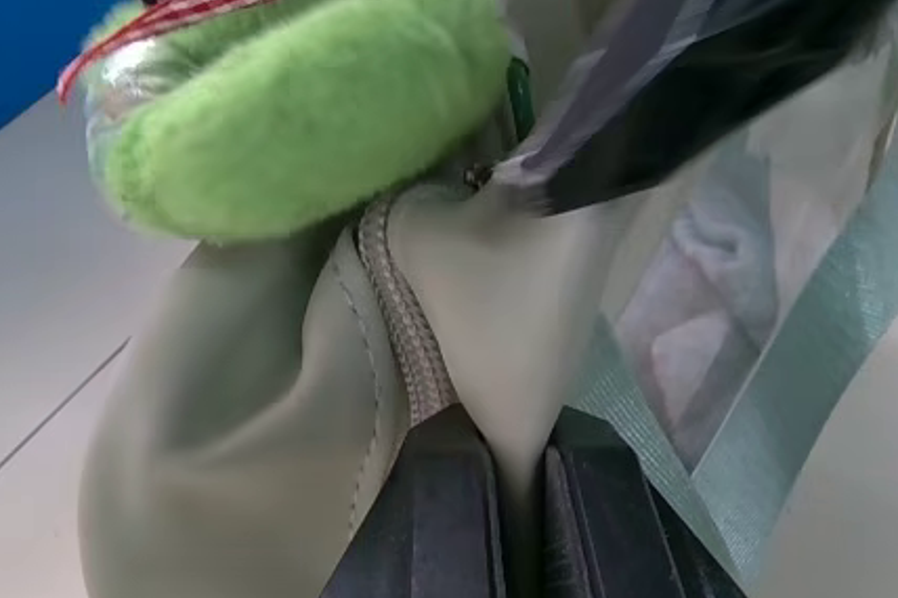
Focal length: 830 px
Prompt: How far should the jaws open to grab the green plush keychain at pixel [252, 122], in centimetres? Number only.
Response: 2.7

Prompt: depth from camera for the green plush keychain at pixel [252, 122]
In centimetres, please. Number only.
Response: 8.5

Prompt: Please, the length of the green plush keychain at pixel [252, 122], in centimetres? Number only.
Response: 5.0

